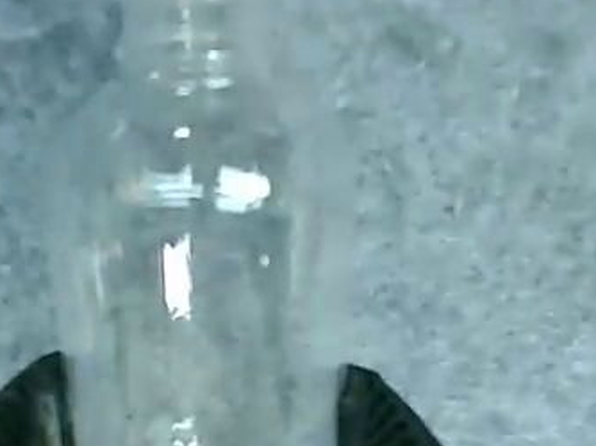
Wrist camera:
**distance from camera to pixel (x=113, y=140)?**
11.6 centimeters

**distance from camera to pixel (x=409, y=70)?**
12.0 centimeters

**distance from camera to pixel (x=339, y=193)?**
12.5 centimeters

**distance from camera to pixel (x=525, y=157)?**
12.6 centimeters

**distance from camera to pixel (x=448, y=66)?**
12.0 centimeters

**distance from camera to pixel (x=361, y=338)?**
13.9 centimeters

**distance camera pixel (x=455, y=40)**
11.8 centimeters

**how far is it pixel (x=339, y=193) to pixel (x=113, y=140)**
3.5 centimeters

